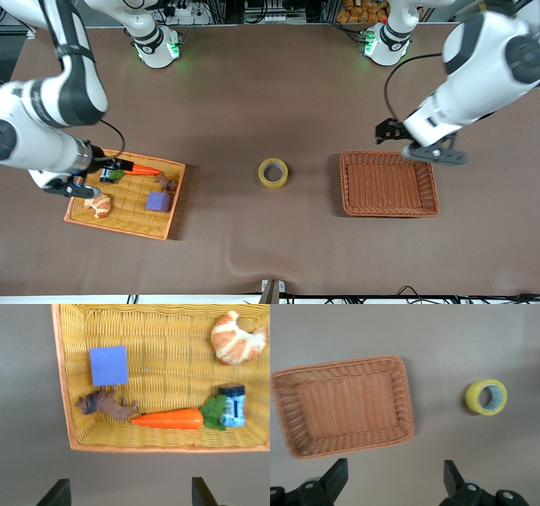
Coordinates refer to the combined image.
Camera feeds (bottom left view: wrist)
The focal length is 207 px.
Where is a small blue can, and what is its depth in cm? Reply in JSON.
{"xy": [233, 405], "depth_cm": 39.2}
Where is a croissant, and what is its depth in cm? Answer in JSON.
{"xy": [237, 337], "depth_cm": 35.8}
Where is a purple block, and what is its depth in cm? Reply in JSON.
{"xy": [109, 366], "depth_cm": 34.6}
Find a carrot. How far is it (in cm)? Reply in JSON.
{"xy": [168, 419], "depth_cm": 41.5}
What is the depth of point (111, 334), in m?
0.390
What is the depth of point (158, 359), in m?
0.409
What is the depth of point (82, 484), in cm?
47.3
